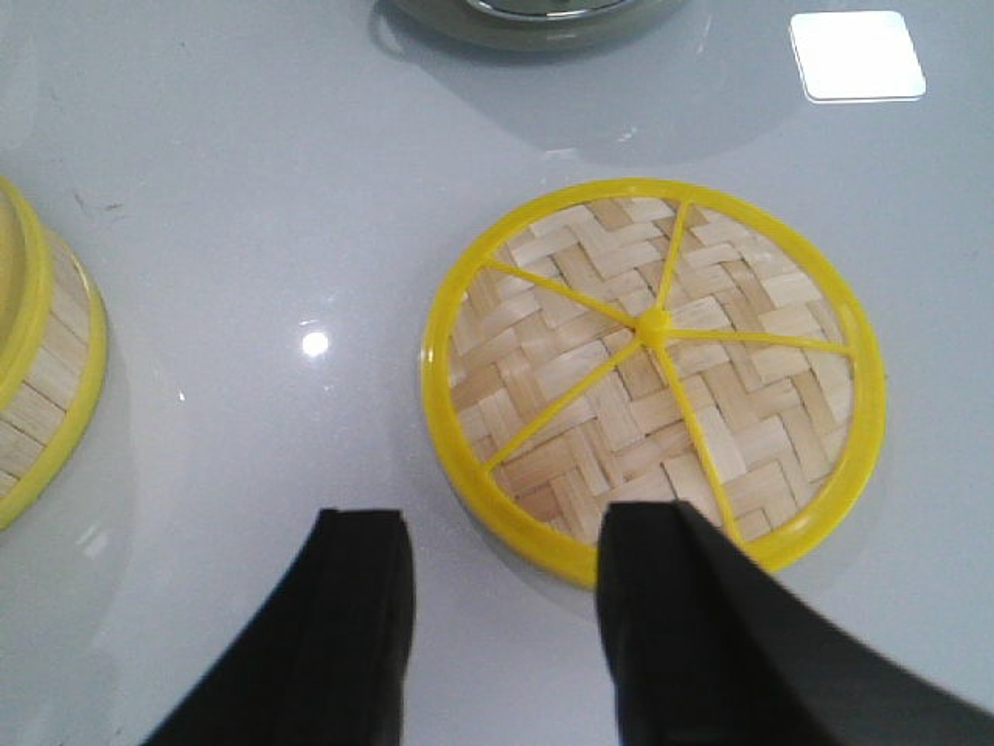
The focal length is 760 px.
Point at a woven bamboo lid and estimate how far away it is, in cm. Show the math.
Pixel: (640, 341)
Edges: (425, 397), (880, 359)
Size in the image = sqrt((880 - 425)**2 + (397 - 359)**2) = 457 px
True size ~ 21.9 cm
Depth = focal length * true size / size in the image = 760 * 21.9 / 457 = 36.4 cm
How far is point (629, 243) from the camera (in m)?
0.392
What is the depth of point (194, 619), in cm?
34.1
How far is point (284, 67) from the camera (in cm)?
50.5
